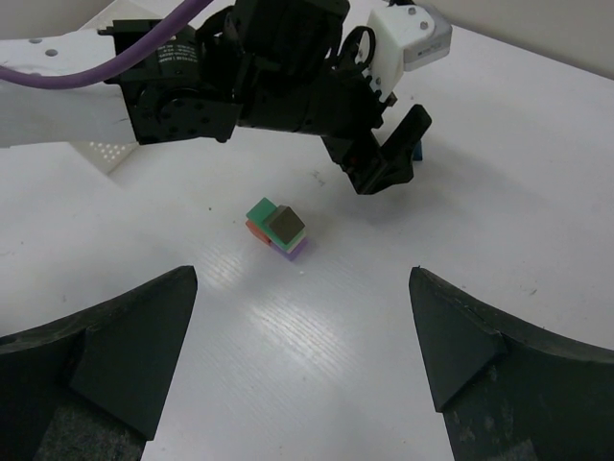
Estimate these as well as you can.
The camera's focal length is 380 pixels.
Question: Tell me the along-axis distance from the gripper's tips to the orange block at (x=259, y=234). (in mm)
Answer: Still 183 mm.

